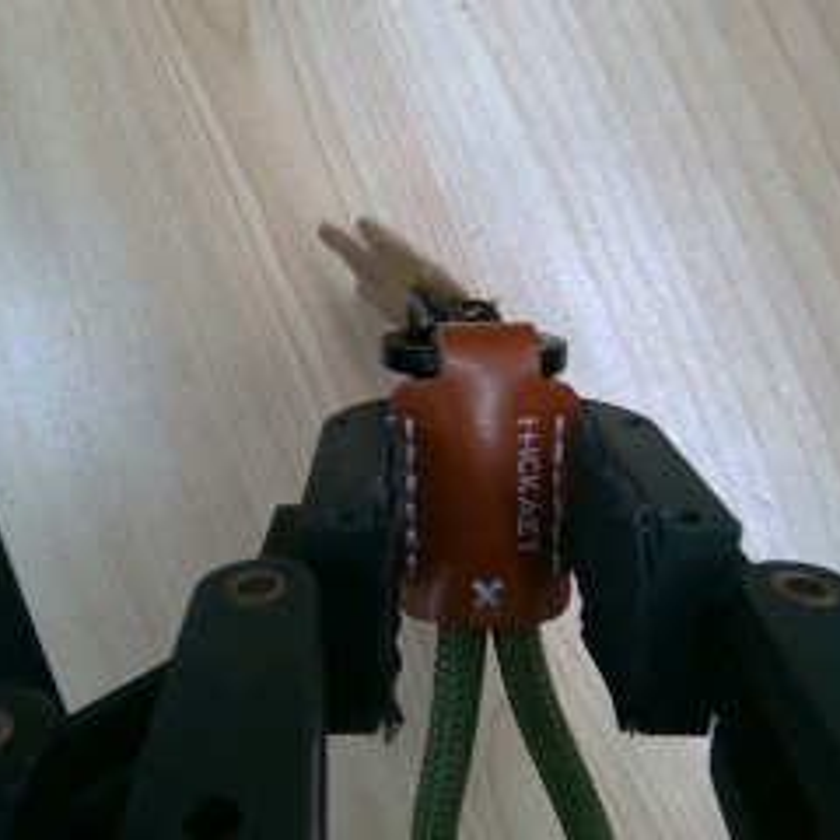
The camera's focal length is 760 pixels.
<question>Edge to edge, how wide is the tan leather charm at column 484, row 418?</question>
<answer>Best guess: 0.018 meters.</answer>
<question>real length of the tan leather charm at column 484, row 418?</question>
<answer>It comes to about 0.033 meters.</answer>
